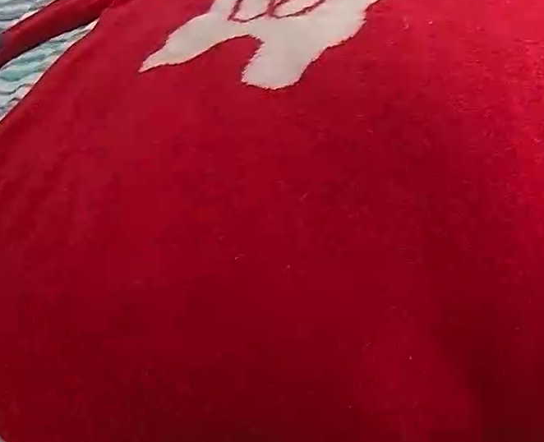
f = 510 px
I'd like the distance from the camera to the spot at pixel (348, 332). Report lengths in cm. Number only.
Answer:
11.7
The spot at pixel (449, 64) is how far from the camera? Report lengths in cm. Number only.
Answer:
17.3
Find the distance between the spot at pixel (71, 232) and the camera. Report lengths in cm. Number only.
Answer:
18.1
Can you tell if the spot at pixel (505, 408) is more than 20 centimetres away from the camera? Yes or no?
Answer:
No.
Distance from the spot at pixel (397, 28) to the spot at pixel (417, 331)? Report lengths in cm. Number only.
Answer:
14.0
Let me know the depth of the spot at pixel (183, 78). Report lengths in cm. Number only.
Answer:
22.9
